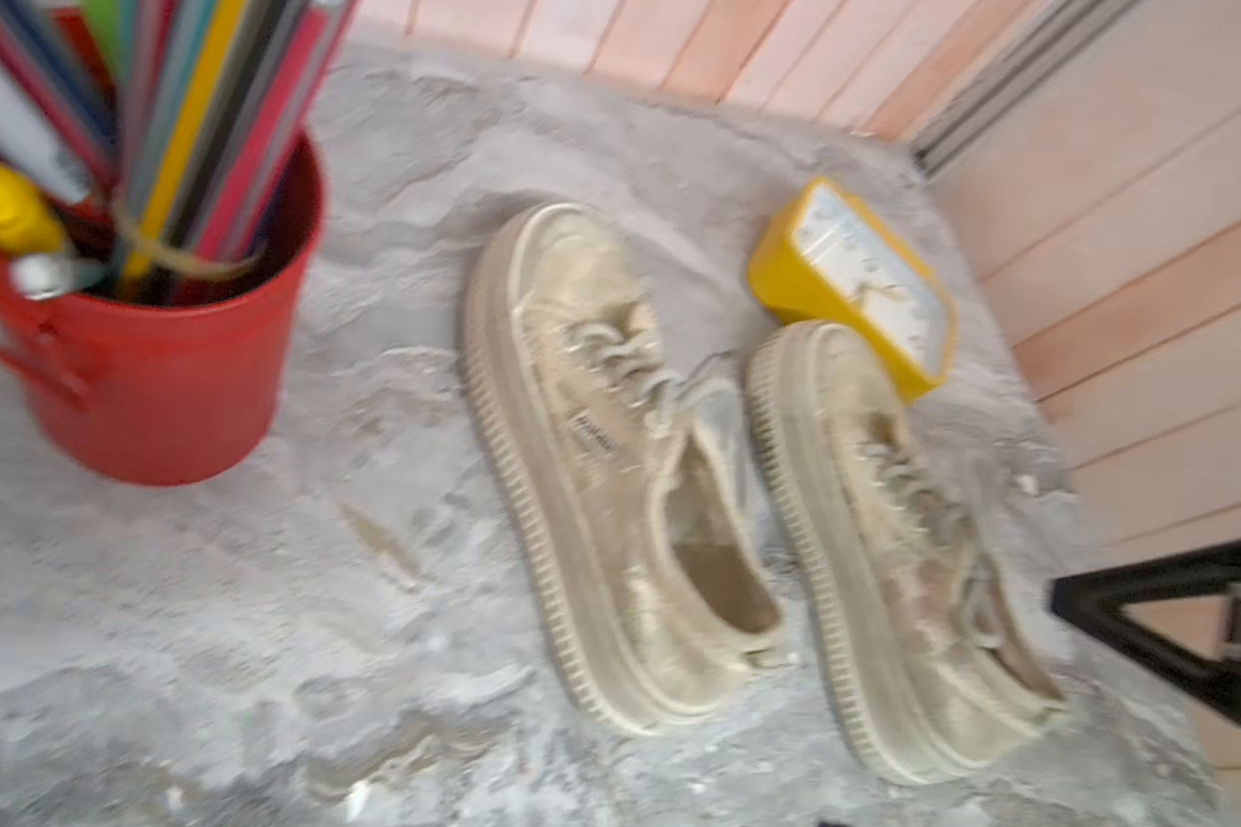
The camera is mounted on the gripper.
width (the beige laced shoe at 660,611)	9 cm
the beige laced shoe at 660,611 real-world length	23 cm
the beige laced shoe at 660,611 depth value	26 cm
